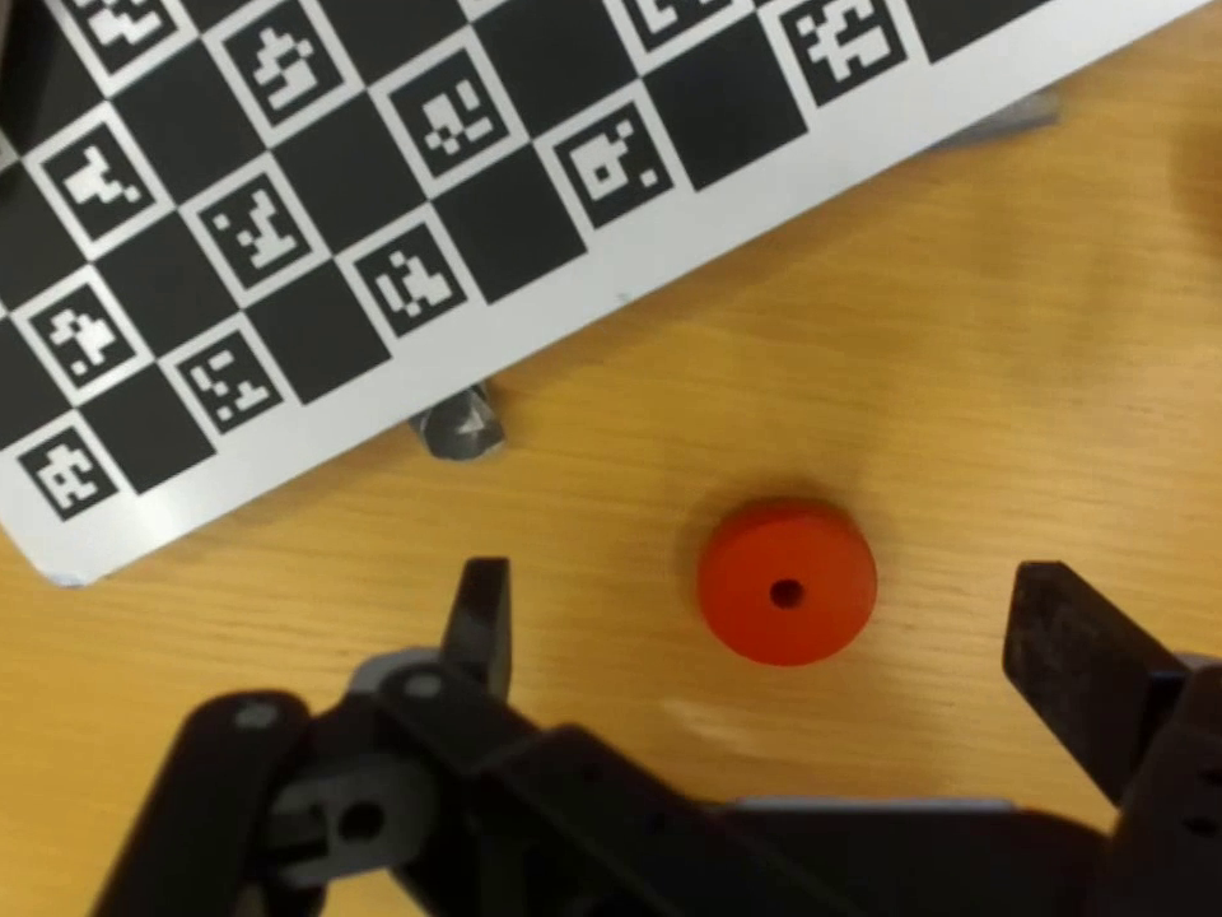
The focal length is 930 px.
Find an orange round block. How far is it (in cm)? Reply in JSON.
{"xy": [789, 568], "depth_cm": 19.1}
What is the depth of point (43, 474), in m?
0.182
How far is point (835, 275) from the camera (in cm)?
17.7
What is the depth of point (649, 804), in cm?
8.7
